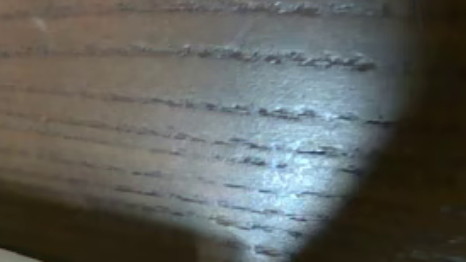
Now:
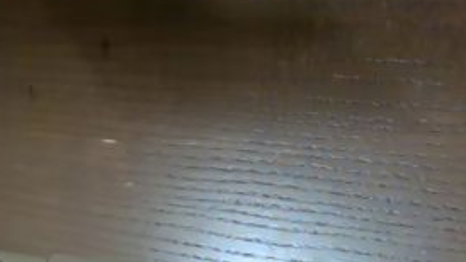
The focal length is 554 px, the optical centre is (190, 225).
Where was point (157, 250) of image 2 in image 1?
out of view
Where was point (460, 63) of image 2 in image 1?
[407, 10]
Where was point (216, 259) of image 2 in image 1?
out of view
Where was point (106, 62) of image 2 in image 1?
out of view
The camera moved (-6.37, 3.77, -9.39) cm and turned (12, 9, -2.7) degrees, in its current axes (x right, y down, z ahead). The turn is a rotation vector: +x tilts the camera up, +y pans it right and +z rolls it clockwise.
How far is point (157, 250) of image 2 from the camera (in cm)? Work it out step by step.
Same point in image 1: out of view, so can't triangulate
Depth by eye: about 21.3 cm
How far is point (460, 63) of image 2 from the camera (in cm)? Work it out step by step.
Same point in image 1: (407, 10)
Lens distortion: small
Corrected for the turn = (407, 10) rotated by (-12, -9, 2.7) degrees = (309, 149)
Parallax in x = 309 - 460 = -151 px
Pixels from centre = 309 - 190 = 119 px
Depth = (focal length * move right - pixels from centre * move ahead) / parallax = (554 * (-6.37) - 119 * (-9.39)) / (-151) = (-3528.98 - (-1117.41)) / (-151) = -2411.57 / (-151) = 16.0 cm
